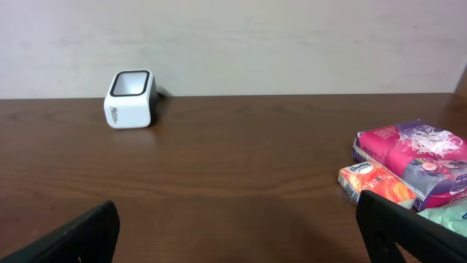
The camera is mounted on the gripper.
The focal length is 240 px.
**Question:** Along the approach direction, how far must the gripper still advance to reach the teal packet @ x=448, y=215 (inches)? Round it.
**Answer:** 5

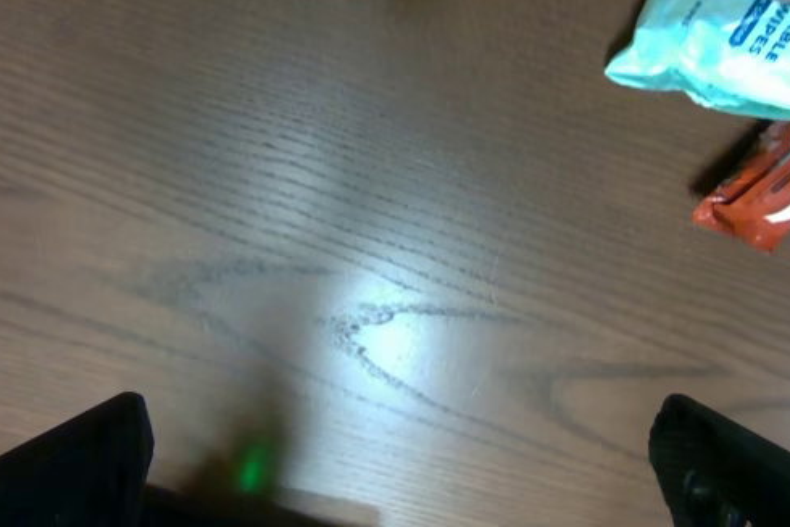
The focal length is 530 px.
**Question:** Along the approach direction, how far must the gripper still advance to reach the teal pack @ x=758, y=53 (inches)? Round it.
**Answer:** 5

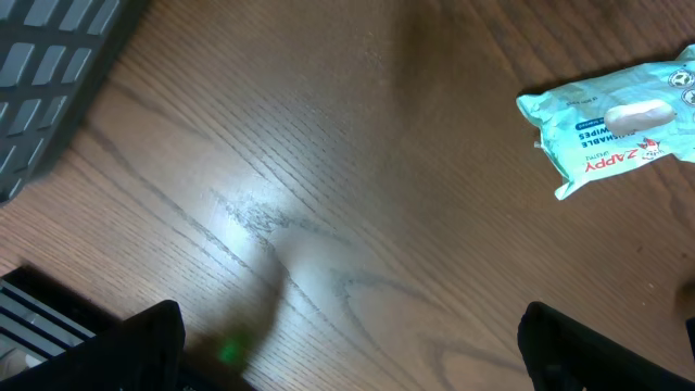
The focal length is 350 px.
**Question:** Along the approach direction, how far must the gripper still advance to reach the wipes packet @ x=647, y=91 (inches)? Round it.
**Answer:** 7

